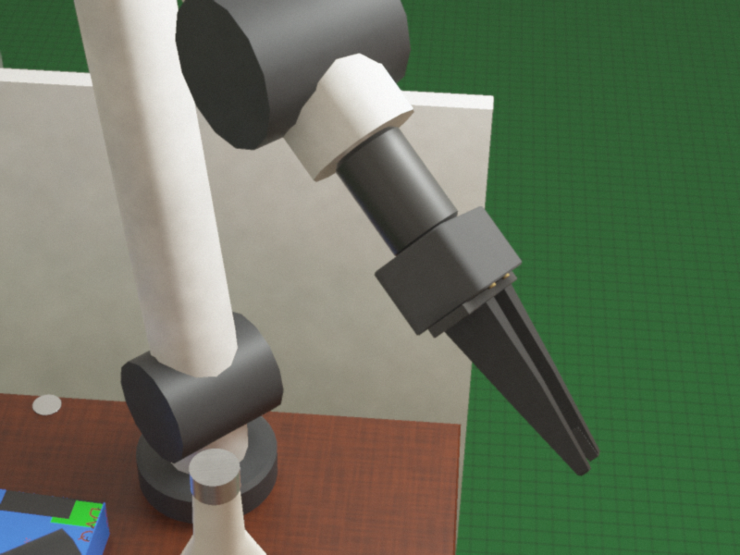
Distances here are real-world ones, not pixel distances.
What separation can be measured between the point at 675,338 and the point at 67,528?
1603mm

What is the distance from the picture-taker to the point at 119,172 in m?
1.100

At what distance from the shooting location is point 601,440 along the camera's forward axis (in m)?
2.421

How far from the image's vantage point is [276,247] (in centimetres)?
145.5

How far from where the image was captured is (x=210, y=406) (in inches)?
46.73

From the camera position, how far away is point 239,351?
120.7 centimetres

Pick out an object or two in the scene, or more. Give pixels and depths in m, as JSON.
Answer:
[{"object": "coin", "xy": [46, 405], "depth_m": 1.357}]

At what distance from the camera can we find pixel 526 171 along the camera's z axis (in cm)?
296.7

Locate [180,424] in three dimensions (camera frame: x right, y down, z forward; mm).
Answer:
(-146, 113, 1174)

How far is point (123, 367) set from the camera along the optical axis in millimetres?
1216

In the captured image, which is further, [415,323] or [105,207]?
[105,207]

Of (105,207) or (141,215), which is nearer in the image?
(141,215)

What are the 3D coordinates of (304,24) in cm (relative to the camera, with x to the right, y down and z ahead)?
(-3.5, -13.4, 80.9)

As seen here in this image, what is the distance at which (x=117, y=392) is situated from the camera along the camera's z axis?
160.0 centimetres

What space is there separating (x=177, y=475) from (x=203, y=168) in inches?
10.98

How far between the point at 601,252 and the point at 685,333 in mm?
248

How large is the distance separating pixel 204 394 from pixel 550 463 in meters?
1.281
